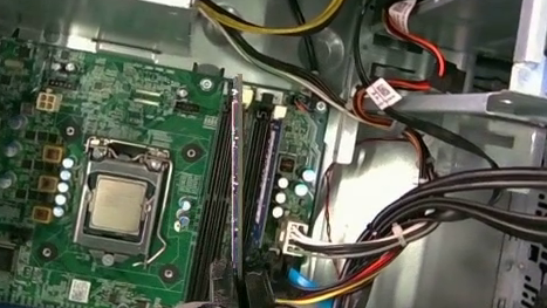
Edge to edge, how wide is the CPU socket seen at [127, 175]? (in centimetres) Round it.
5 cm

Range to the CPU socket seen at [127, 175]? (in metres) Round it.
0.28 m

